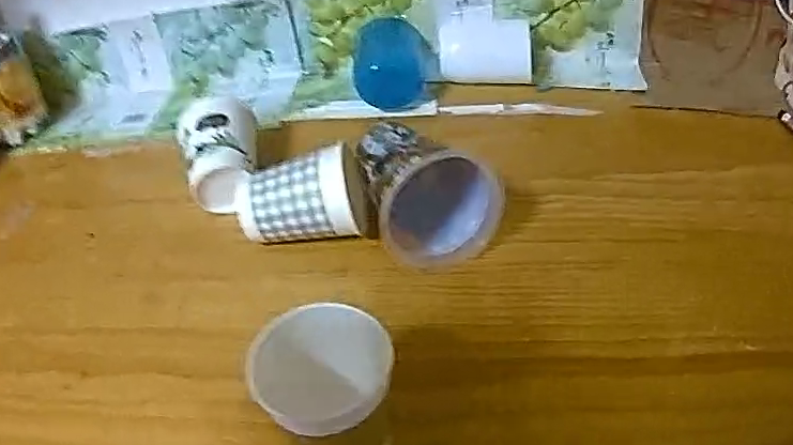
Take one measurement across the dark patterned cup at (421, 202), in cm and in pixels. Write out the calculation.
True size: about 10.1 cm
Opposite edges: (364, 176), (492, 234)
Size in the image = sqrt((492 - 364)^2 + (234 - 176)^2) = 141 px
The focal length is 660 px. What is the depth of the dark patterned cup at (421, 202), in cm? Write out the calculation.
Depth = focal length * true size / size in the image = 660 * 10.1 / 141 = 47.3 cm
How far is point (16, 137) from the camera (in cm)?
71.4
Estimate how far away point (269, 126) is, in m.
0.646
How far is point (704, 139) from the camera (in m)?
0.545
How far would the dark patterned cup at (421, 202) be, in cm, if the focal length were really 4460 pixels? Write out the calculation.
Depth = focal length * true size / size in the image = 4460 * 10.1 / 141 = 319.5 cm
